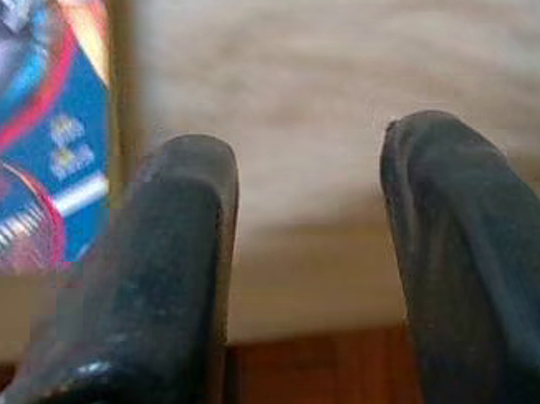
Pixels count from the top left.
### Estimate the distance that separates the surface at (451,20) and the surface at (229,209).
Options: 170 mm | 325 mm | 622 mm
170 mm

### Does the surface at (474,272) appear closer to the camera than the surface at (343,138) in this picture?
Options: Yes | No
Yes

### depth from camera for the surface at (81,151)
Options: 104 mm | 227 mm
227 mm

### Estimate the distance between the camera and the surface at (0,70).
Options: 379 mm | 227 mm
227 mm

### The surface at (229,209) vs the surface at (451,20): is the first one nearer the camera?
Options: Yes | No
Yes

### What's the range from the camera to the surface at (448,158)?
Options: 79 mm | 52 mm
79 mm

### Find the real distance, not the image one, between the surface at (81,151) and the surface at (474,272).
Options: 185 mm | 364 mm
185 mm

